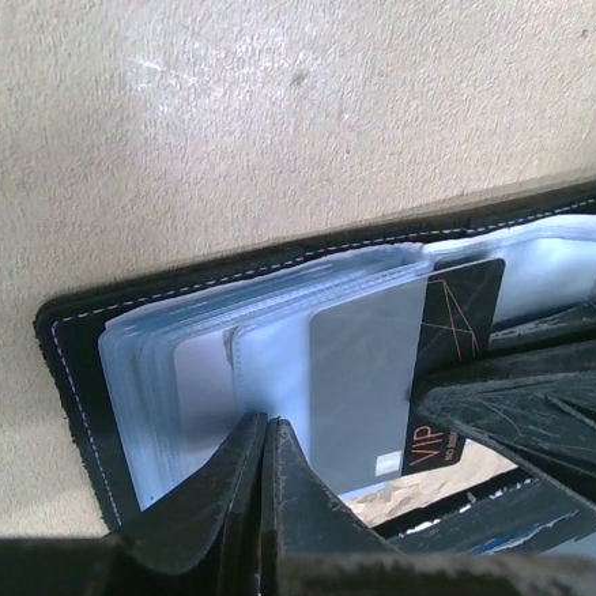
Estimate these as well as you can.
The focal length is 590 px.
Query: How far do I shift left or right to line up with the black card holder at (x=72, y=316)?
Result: left by 36 millimeters
